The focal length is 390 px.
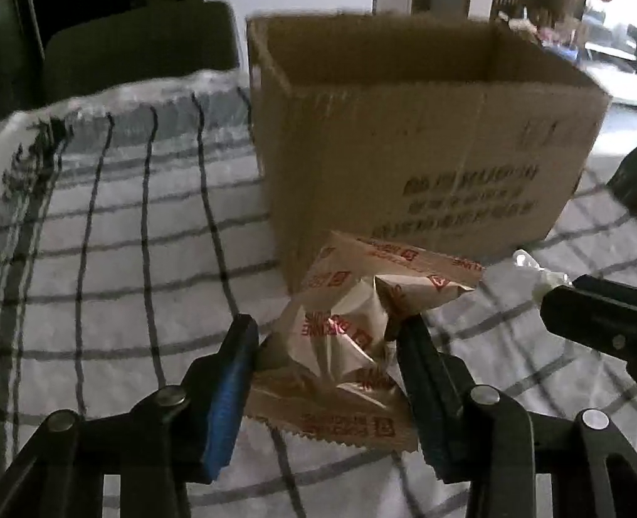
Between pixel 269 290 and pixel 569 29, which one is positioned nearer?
pixel 269 290

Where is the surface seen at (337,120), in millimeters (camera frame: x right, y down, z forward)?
(8, -62, 164)

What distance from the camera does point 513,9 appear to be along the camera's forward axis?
6.103 ft

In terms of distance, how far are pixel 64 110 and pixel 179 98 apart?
19.8 cm

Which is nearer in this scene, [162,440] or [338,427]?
[162,440]

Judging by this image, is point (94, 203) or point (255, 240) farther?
point (94, 203)

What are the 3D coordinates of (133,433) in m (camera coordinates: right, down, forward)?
(-0.039, 0.038, 0.069)

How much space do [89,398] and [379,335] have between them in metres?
0.204

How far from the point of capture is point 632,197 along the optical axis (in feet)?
1.297

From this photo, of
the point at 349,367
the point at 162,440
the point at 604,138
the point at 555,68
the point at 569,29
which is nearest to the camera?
the point at 162,440

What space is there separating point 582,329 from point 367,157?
0.413ft

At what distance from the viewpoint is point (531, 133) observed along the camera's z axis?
0.643 ft

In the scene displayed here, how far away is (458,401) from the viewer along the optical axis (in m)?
0.083

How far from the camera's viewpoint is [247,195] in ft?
1.103

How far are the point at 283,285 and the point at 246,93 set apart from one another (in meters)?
0.328

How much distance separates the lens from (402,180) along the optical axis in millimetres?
202

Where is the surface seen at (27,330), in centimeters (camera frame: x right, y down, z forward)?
(-22.3, 6.1, 23.2)

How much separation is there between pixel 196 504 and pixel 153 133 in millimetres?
391

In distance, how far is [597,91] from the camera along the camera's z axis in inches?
7.18

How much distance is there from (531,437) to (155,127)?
1.550 feet

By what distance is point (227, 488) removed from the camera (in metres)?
0.178

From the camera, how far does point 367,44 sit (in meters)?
0.271

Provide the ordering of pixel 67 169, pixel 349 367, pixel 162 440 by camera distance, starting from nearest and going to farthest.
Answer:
pixel 162 440, pixel 349 367, pixel 67 169
